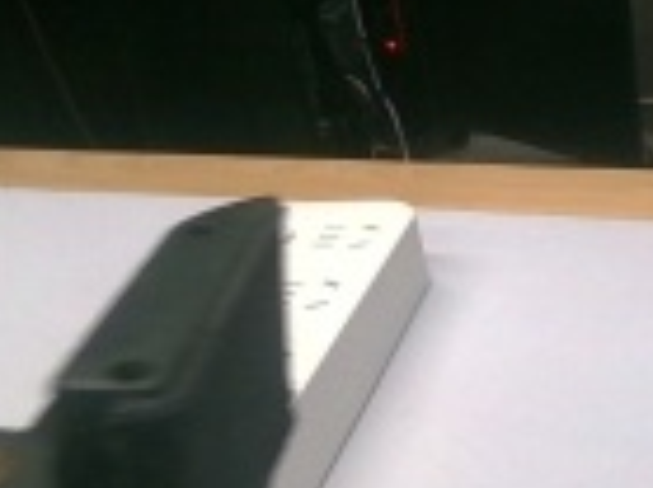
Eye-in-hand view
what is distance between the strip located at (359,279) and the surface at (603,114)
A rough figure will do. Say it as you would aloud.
One hundred eighty-four centimetres

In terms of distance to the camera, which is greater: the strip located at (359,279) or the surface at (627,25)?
The surface at (627,25)

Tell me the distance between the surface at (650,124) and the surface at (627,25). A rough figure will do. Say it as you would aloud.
Twenty-seven centimetres

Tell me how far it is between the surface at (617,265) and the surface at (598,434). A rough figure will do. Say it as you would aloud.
Eleven centimetres

